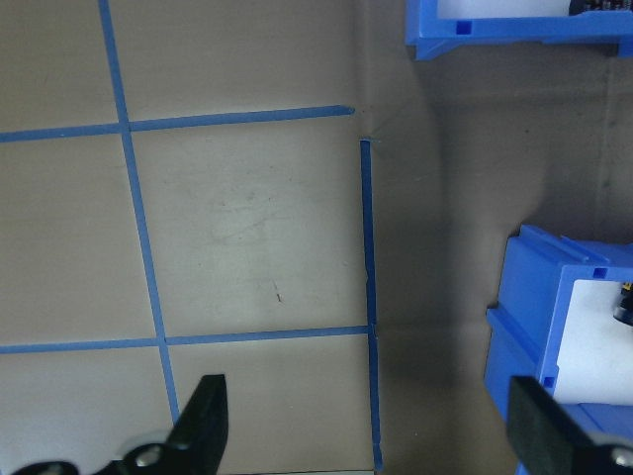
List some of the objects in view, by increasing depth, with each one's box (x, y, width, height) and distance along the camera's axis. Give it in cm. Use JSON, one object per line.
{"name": "blue plastic bin", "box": [406, 0, 227, 60], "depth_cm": 33.1}
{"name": "blue plastic bin", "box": [485, 226, 148, 212], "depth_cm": 40.0}

